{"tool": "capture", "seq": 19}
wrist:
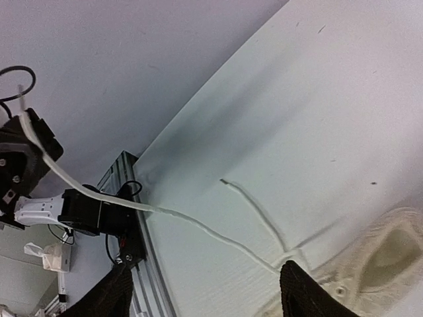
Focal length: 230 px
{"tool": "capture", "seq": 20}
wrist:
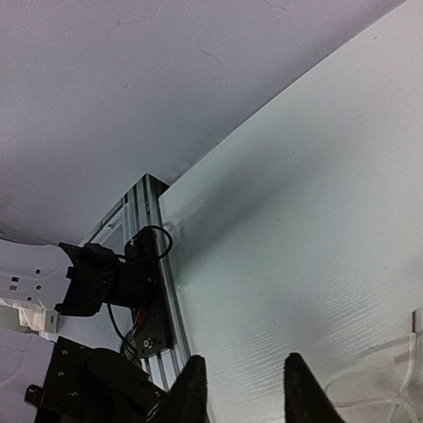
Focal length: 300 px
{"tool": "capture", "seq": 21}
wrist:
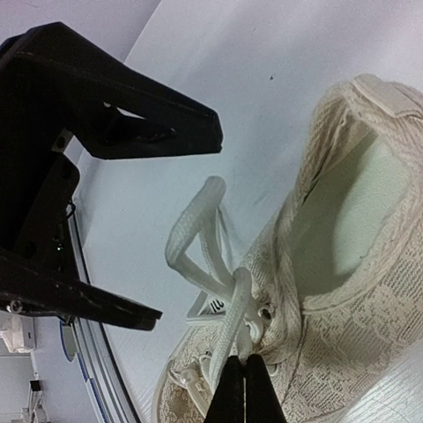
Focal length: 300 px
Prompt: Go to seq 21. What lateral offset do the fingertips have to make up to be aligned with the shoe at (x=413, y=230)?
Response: Best guess: 3.7 centimetres to the right.

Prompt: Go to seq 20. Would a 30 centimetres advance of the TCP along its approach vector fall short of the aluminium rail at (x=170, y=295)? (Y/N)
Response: N

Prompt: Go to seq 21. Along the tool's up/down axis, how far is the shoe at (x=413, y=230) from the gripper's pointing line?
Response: 5.5 centimetres up relative to the gripper axis.

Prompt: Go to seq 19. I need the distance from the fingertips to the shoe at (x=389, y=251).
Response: 14.6 centimetres from the fingertips.

